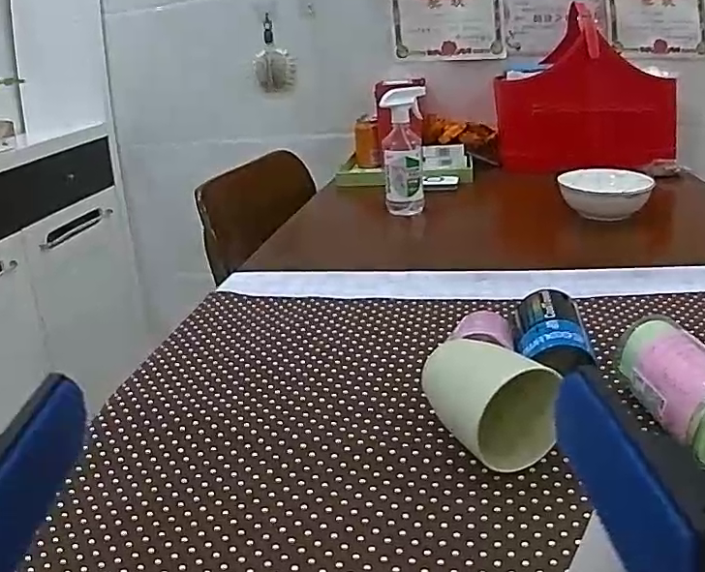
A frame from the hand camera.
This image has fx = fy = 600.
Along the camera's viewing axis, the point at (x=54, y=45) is 5.0 feet out.
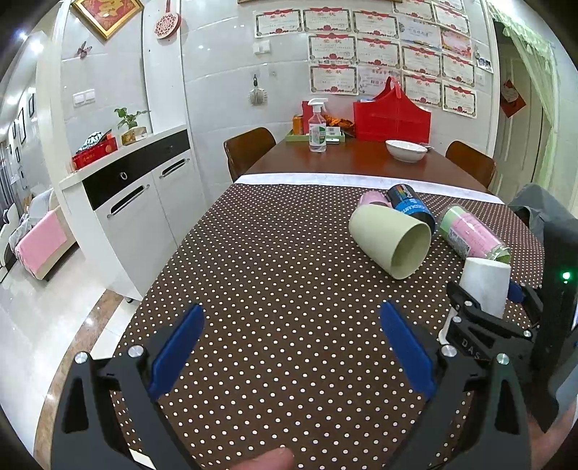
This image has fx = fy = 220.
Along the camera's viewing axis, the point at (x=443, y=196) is 1.5 feet out.
